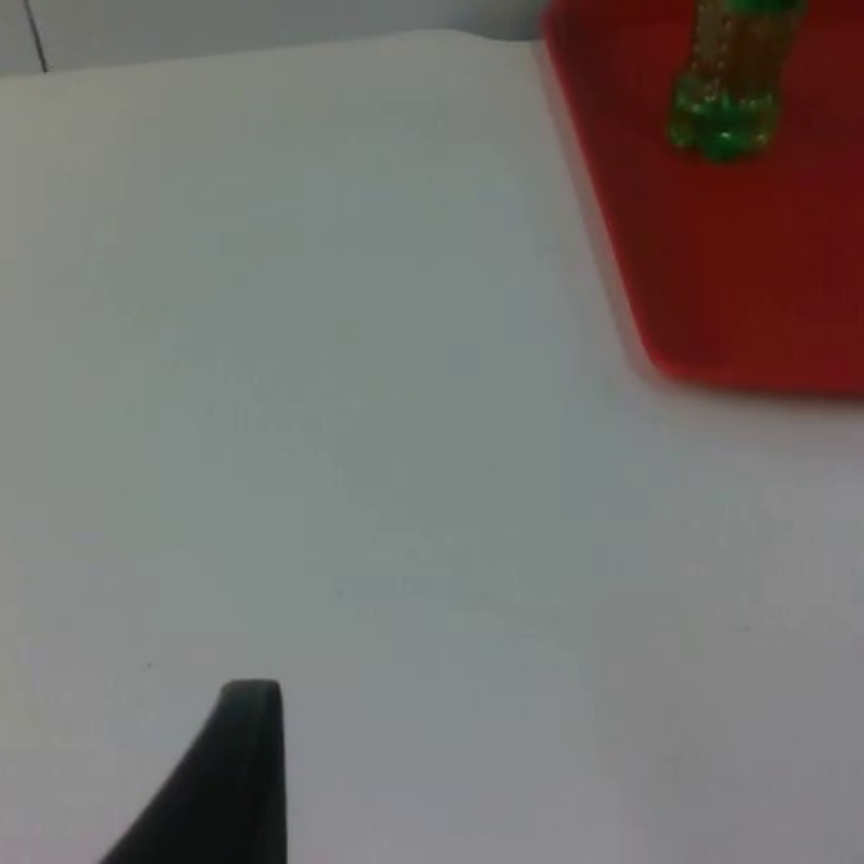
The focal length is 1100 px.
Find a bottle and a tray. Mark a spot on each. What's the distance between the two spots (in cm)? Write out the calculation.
Bottle: pixel (726, 94), depth ≈ 60.7 cm
Tray: pixel (749, 260), depth ≈ 58.0 cm
Gap in the image plane ≈ 9.5 cm
Depth gap = 60.7 − 58.0 = 2.7 cm
Straight-line distance = √(gap in the image plane² + depth gap²) = √(9.5² + 2.7²) = 9.9 cm
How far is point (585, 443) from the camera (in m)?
0.51
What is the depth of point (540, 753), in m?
0.41
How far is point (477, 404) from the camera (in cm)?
52.6
